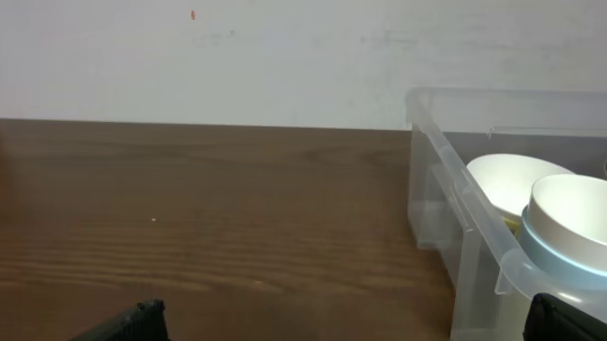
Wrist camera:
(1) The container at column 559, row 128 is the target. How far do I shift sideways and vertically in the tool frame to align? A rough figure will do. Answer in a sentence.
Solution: In the gripper's frame, pointing the fingers straight at the container at column 559, row 128 calls for a shift of 24cm right and 5cm down.
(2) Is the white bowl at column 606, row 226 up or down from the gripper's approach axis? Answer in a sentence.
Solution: To aim directly at the white bowl at column 606, row 226, the end effector must shift, in its own frame, down.
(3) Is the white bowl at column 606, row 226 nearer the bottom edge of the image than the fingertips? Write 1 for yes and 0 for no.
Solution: 0.
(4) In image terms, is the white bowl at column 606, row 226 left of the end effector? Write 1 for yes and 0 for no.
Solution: 0
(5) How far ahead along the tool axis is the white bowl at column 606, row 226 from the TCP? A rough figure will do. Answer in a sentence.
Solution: The axial distance from the jaws to the white bowl at column 606, row 226 is 12cm.
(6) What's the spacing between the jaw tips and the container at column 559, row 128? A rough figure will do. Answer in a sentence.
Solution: The distance separating the container at column 559, row 128 from the fingertips is 40cm.
